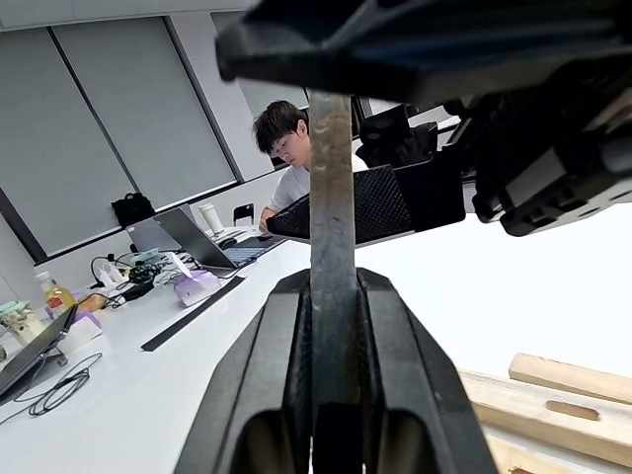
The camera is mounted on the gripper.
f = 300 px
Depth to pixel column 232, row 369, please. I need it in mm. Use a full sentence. From the viewpoint of this photo, pixel column 232, row 369 is 60 mm away.
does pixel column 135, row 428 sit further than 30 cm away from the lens Yep.
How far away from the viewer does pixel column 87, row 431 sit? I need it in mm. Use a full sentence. Measured from the camera, pixel column 87, row 431 is 413 mm away.
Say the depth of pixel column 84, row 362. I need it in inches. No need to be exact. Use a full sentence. Looking through the camera, pixel column 84, row 362 is about 25 in away.
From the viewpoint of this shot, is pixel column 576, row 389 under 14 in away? Yep.
